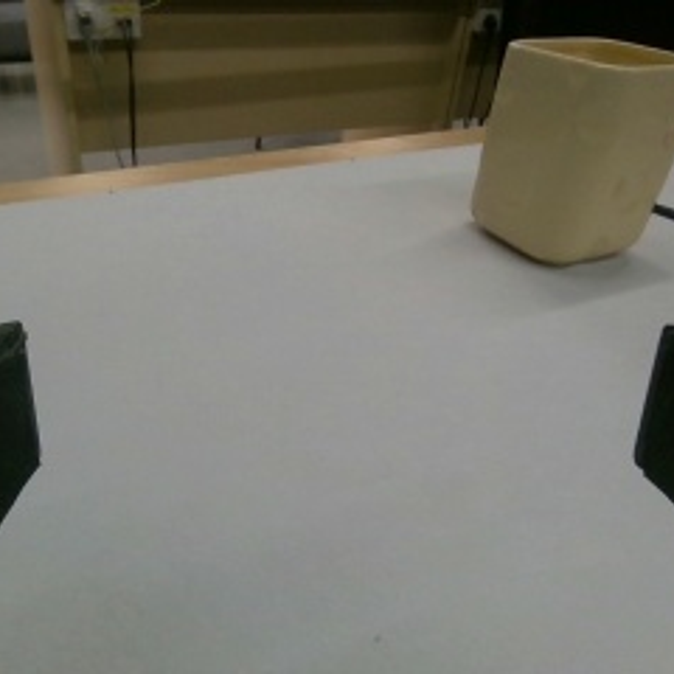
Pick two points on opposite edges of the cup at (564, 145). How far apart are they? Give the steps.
True span ≈ 10.0 cm
Endpoints: (487, 126), (667, 171)
Span in the image = √((667 - 487)² + (171 - 126)²) = 186 px
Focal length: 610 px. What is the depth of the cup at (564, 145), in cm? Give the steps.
Depth = focal length · true span / span in the image = 610 · 10.0 / 186 = 32.8 cm
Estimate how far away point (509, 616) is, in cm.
17.7
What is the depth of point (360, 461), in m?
0.224
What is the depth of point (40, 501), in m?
0.201
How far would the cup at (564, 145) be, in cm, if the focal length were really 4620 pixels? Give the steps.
Depth = focal length · true span / span in the image = 4620 · 10.0 / 186 = 248.4 cm
